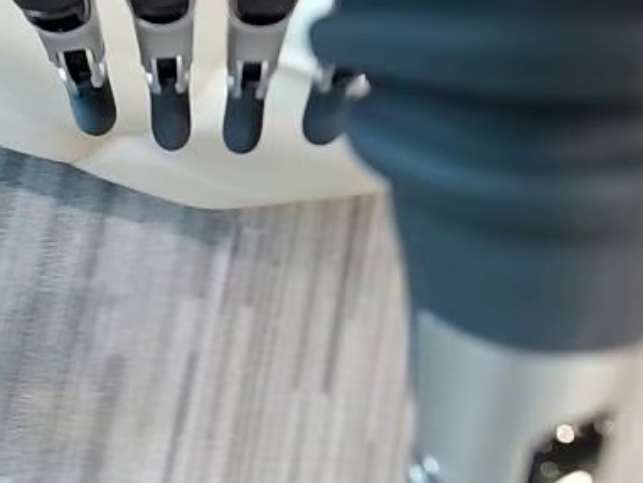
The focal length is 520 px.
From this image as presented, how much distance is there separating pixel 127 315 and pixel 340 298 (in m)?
0.37

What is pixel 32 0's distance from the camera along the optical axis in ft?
0.32

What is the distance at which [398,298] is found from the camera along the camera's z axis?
97.7 cm

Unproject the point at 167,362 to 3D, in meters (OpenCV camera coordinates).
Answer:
(-0.205, 0.160, 0.675)

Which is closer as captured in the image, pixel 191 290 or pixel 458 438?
pixel 458 438

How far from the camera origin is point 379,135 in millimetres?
61

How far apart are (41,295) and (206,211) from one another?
0.783 ft

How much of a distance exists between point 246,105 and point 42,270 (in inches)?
19.99

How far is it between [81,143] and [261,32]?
360 millimetres

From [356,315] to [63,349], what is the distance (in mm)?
478

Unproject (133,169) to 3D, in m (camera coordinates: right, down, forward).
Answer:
(-0.184, -0.070, 0.489)

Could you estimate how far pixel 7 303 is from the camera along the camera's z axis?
0.55 m

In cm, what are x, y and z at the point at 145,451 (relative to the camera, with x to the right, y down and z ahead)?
(-22.7, 27.0, 65.6)

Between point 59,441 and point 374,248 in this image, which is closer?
point 59,441

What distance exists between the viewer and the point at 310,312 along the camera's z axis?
837mm

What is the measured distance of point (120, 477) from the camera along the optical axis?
0.63 metres

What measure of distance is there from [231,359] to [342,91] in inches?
25.11

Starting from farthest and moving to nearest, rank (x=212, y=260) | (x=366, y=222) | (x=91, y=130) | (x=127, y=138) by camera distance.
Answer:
1. (x=366, y=222)
2. (x=212, y=260)
3. (x=127, y=138)
4. (x=91, y=130)

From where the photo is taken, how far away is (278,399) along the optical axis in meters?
0.79

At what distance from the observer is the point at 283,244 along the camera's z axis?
0.80 meters

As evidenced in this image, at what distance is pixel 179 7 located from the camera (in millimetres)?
137

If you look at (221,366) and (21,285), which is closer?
(21,285)

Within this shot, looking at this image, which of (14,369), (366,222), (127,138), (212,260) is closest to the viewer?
(127,138)
